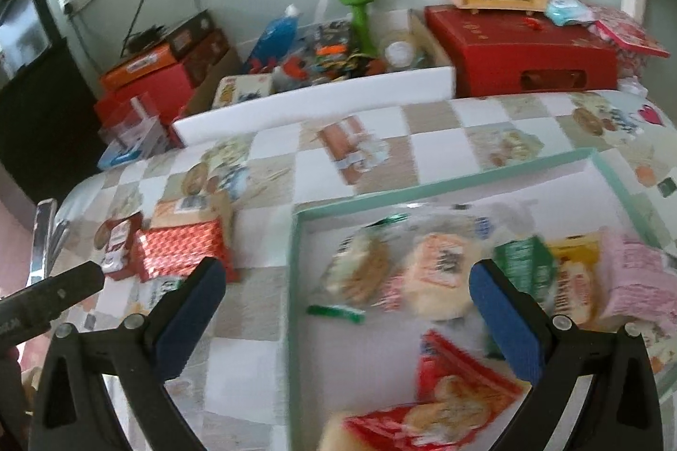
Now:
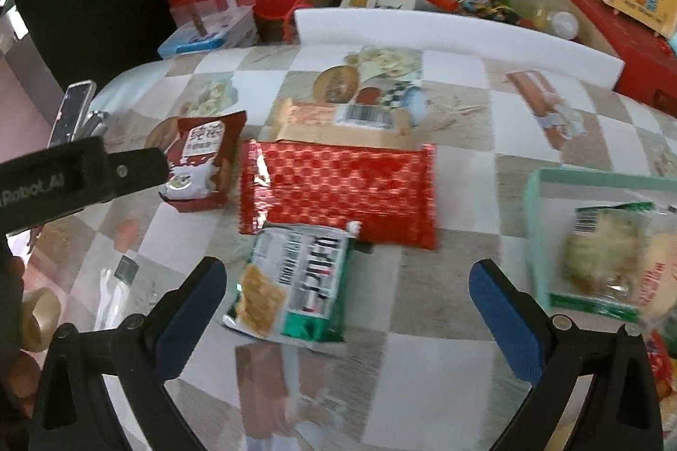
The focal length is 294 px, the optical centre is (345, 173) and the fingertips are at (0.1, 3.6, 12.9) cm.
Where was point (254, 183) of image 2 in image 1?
[142, 255]
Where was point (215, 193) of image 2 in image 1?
[127, 265]
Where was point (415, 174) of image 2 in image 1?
[213, 235]
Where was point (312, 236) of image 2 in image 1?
[163, 281]
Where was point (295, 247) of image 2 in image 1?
[155, 288]
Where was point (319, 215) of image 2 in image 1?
[172, 269]
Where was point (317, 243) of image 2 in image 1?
[164, 284]
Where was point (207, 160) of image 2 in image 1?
[121, 246]
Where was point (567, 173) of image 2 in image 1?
[326, 208]
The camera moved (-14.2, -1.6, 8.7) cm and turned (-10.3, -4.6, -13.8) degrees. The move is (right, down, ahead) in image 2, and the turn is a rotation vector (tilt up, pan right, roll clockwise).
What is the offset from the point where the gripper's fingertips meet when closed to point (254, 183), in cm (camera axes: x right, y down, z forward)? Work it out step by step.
In image 1: (142, 255)
Lens distortion: too large to triangulate
Estimated depth ≈ 17.8 cm
Right of the camera ≈ -5.7 cm
Down from the camera ≈ 0.6 cm
Offset = (right, down, depth) - fingertips = (-5.7, 0.6, 17.8) - (0.1, 3.6, 12.9) = (-5.8, -3.0, 4.9) cm
Is that point where the fingertips would close? no
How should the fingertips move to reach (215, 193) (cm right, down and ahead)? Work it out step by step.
In image 1: (127, 265)
Lens distortion: too large to triangulate
Estimated depth ≈ 18.0 cm
Right of the camera ≈ -8.5 cm
Down from the camera ≈ 1.3 cm
Offset = (right, down, depth) - fingertips = (-8.5, 1.3, 18.0) - (0.1, 3.6, 12.9) = (-8.6, -2.3, 5.1) cm
Is that point where the fingertips would close? no
